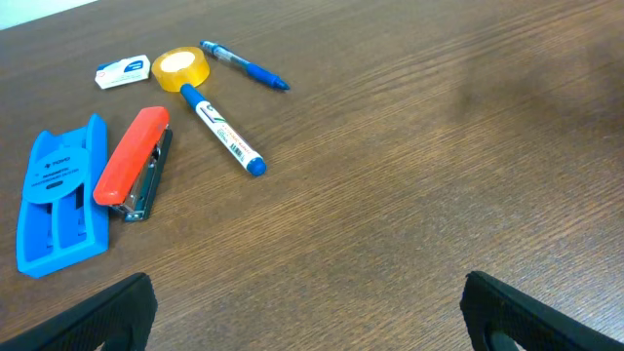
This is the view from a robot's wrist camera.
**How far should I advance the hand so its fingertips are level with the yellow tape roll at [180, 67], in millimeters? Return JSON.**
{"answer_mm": 265}

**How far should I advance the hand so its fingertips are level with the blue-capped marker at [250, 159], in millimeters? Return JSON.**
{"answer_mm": 158}

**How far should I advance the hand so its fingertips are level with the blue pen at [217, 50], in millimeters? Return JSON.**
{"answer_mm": 306}

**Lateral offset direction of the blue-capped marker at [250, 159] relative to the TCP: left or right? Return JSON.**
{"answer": "left"}

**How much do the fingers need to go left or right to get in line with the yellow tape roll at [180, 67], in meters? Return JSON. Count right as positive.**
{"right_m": -0.134}

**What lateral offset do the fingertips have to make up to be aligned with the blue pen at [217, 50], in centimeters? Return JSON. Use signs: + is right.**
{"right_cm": -10.5}

